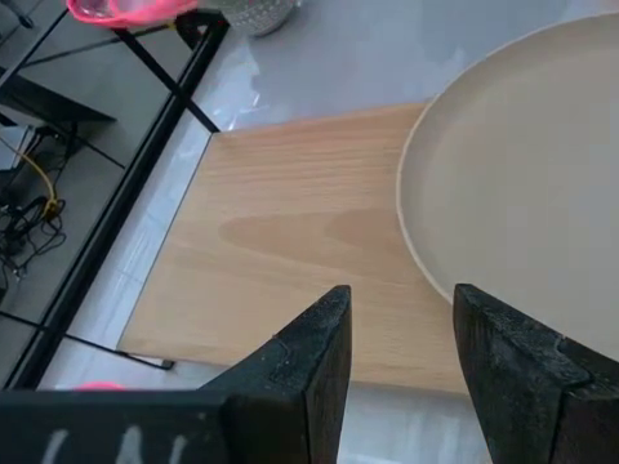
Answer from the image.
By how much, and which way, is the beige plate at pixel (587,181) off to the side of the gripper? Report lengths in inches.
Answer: right by 4.2
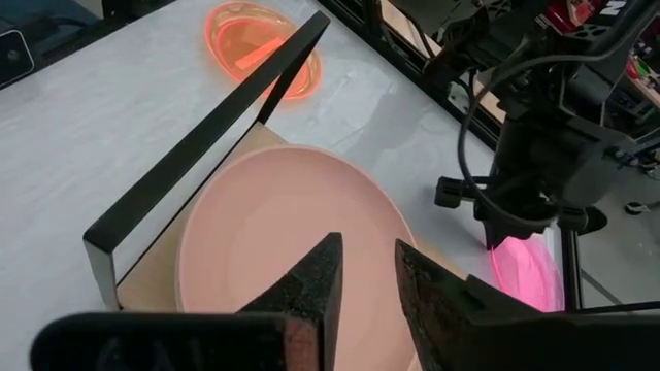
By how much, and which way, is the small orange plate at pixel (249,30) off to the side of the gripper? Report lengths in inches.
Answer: left by 4.6
